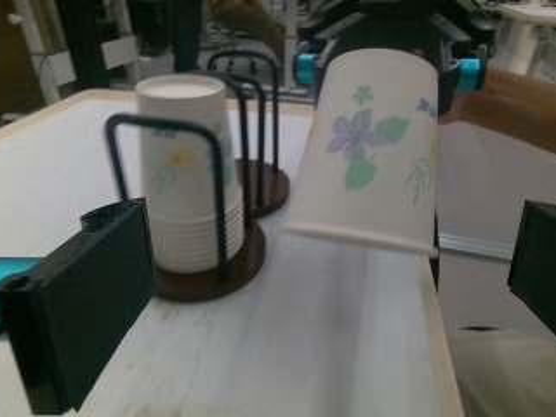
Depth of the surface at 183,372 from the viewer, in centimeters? 22.0
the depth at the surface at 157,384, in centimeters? 21.3
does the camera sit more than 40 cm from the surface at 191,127 No.
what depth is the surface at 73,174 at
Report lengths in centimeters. 42.2
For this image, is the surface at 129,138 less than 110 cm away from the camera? Yes.
